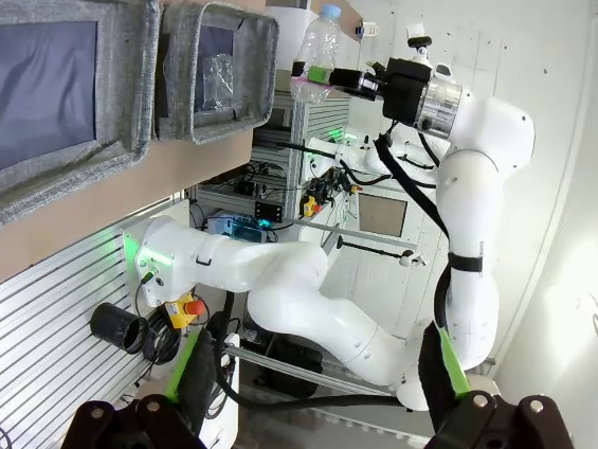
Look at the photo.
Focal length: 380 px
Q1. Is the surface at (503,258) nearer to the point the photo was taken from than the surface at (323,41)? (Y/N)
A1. N

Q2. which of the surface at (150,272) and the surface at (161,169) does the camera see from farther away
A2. The surface at (150,272)

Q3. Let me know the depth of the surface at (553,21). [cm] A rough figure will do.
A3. 246 cm

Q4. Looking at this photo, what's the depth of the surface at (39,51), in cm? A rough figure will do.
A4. 32 cm

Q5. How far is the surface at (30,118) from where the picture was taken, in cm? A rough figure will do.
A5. 34 cm

